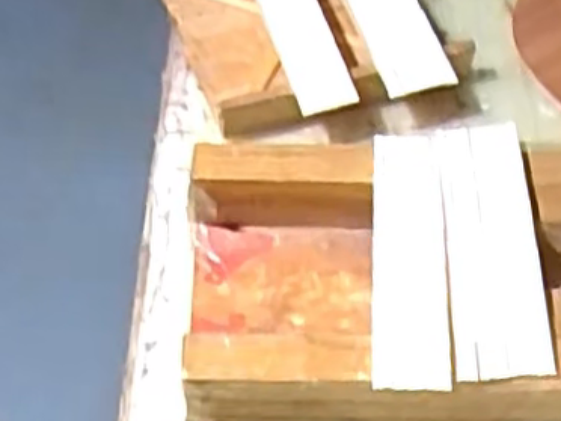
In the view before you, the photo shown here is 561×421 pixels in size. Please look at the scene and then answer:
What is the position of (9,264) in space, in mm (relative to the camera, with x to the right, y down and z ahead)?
(-603, 119, 2127)

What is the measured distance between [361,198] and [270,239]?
68 millimetres

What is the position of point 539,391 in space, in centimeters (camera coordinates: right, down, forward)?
(14.1, 9.8, 51.9)

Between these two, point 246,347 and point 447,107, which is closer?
point 246,347

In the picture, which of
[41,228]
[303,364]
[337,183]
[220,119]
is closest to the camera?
[303,364]

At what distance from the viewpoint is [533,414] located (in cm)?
55.5

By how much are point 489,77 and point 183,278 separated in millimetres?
289

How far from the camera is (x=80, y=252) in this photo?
7.000 ft

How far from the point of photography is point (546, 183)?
58.9 centimetres

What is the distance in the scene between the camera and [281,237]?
0.629 meters

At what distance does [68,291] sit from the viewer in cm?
216.1

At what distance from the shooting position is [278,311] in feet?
1.983

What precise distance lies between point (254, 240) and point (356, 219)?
70 mm

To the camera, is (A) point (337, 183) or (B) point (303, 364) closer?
(B) point (303, 364)

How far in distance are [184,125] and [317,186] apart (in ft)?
0.491

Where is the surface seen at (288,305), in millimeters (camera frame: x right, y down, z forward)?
(5, 60, 605)

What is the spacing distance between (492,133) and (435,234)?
79 mm

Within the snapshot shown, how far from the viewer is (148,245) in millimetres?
646

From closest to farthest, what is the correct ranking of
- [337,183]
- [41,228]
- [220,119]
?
[337,183]
[220,119]
[41,228]

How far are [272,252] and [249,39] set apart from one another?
0.690 ft

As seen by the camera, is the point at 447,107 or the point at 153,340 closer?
the point at 153,340

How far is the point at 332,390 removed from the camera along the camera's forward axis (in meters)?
0.527

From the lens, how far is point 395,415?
0.547 m
